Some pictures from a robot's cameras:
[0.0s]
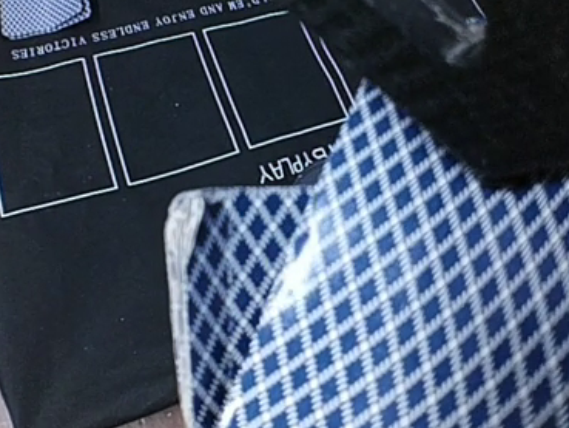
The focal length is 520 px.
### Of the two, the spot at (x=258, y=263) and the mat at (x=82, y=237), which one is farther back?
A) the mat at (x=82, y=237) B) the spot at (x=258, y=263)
A

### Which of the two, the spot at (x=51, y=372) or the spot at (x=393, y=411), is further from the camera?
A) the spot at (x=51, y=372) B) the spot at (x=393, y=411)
A

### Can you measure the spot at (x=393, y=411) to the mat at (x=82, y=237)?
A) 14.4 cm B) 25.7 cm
B

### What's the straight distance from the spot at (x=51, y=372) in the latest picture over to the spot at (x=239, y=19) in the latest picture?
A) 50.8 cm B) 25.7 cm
B

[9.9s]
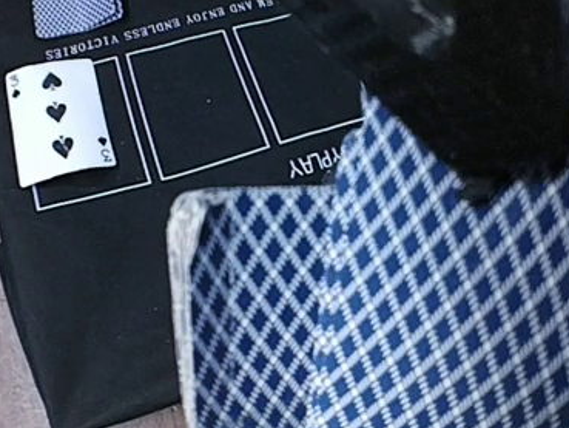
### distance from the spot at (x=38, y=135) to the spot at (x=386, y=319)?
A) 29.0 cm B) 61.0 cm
A

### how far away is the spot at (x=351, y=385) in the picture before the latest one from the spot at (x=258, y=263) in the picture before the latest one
1.8 cm

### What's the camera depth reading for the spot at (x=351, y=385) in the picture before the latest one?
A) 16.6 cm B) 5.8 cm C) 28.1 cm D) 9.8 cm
B

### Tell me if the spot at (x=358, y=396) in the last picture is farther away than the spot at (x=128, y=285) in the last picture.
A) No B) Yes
A

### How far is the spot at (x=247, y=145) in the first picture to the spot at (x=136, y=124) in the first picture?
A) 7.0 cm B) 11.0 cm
A

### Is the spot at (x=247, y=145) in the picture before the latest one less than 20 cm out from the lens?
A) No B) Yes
A

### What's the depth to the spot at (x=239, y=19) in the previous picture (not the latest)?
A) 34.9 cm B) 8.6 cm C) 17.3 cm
A

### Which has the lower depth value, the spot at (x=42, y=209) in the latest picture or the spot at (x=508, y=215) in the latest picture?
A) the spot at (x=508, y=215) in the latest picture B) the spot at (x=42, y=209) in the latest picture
A

